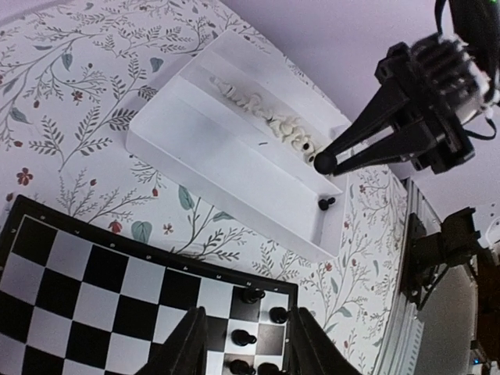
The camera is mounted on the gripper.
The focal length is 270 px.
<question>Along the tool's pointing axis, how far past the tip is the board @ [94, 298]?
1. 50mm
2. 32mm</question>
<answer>1</answer>
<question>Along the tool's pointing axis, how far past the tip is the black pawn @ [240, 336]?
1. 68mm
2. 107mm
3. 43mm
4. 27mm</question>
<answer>1</answer>
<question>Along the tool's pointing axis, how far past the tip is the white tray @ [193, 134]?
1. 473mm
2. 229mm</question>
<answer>2</answer>
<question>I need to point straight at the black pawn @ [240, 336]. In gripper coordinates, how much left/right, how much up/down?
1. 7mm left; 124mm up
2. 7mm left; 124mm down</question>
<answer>2</answer>
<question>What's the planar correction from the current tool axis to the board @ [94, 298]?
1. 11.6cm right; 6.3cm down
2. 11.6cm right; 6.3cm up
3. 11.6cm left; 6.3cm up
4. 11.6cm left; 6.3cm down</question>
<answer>4</answer>
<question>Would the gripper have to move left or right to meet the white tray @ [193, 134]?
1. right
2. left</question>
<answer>2</answer>
